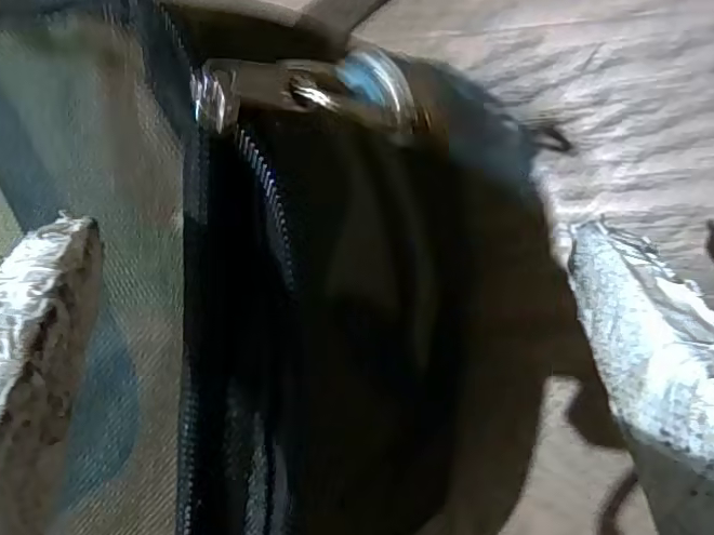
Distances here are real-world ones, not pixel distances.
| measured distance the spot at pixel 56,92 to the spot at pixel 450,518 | 9.3 inches |
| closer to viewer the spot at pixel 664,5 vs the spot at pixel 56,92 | the spot at pixel 56,92 |
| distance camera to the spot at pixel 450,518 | 11.8 inches |
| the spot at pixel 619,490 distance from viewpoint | 10.7 inches |
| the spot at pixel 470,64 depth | 11.2 inches |
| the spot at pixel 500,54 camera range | 11.0 inches |
